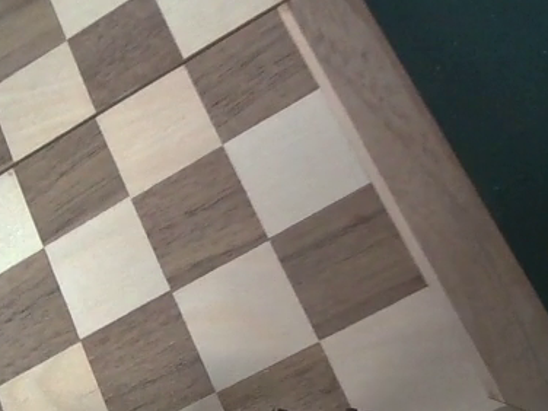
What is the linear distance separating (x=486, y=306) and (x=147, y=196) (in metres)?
0.10

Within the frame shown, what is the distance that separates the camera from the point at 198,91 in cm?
16.5

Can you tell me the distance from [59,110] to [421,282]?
118 millimetres

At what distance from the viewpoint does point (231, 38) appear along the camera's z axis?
16.6 centimetres

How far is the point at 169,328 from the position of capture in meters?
0.15

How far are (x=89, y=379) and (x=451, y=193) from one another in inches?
4.29

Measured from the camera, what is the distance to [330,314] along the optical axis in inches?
5.61

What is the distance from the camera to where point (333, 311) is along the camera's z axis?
14.2cm

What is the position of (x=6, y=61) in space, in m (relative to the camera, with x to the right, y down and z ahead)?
(-0.084, -0.045, 0.186)

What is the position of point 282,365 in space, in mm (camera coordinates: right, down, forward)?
(2, 41, 143)

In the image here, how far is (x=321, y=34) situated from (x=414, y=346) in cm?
8.7

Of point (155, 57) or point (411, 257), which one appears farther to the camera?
point (155, 57)

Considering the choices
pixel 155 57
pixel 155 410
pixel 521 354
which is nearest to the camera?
pixel 521 354

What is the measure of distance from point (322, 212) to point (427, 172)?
0.03 m

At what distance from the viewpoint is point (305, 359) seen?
0.14 metres

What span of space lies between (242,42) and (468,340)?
0.330 feet

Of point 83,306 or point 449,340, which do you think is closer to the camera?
point 449,340

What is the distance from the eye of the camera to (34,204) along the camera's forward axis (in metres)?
0.17

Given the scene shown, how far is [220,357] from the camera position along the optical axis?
0.15 m

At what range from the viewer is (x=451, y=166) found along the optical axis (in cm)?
14.2

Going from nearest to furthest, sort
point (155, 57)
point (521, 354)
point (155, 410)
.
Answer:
point (521, 354) → point (155, 410) → point (155, 57)

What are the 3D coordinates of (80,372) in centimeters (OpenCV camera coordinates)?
(-5.4, 4.6, 15.7)
